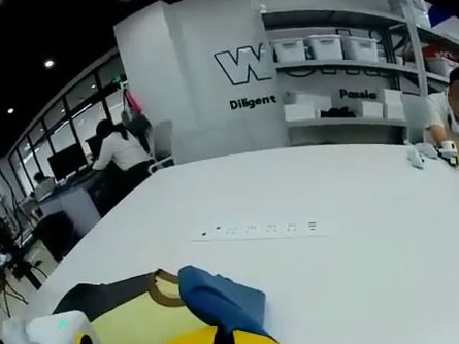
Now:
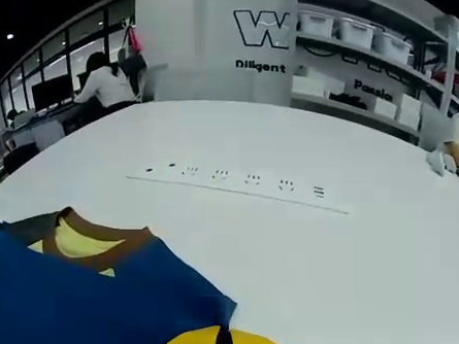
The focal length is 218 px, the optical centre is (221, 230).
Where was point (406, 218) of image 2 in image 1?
[378, 225]
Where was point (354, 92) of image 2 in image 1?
[341, 102]
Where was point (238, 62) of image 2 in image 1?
[232, 102]
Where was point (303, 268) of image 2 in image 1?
[307, 274]
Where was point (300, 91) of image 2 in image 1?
[294, 118]
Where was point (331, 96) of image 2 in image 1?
[322, 114]
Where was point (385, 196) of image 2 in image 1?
[362, 213]
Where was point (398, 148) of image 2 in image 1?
[382, 155]
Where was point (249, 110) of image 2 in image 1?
[256, 162]
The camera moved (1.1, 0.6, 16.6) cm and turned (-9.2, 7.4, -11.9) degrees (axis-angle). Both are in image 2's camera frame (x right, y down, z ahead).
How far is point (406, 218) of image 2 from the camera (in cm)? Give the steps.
Match in image 1: (378, 225)
Lens distortion: too large to triangulate
Depth by eye ≈ 21.4 cm
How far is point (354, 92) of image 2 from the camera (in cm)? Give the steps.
Match in image 1: (341, 102)
Lens distortion: too large to triangulate
Depth by eye ≈ 165.4 cm
